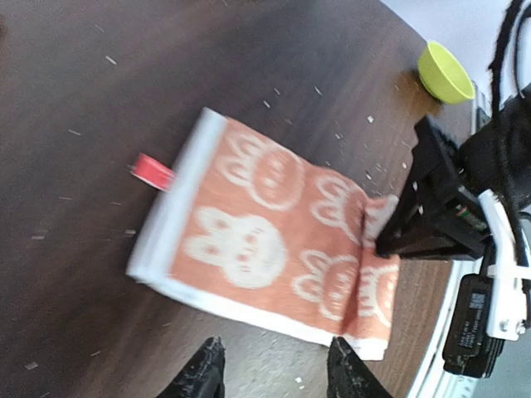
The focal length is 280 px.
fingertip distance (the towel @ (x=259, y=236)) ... 10.6 centimetres
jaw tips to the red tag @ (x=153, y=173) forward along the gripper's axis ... 11.9 centimetres
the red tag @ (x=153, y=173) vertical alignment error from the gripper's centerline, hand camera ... Up by 3.1 centimetres
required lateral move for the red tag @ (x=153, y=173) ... Left
